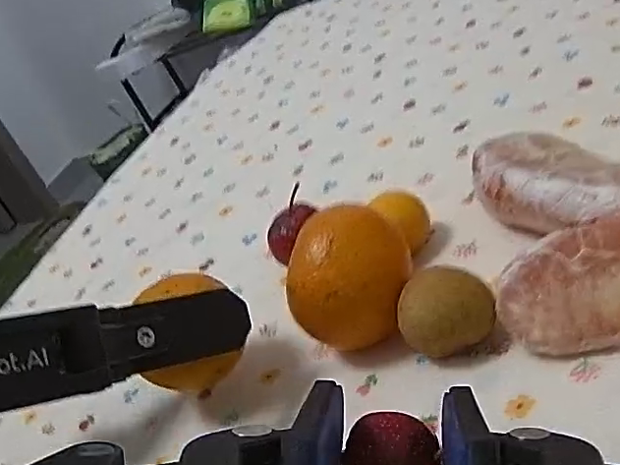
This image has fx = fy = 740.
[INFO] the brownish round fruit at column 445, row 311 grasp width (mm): 27
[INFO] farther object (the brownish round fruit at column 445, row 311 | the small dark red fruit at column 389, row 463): brownish round fruit
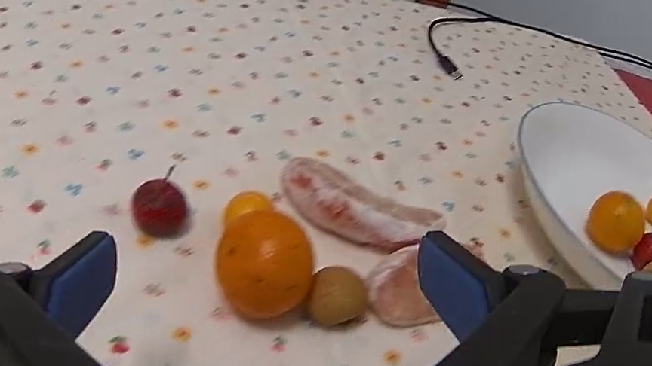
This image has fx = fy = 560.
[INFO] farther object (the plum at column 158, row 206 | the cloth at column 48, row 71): cloth
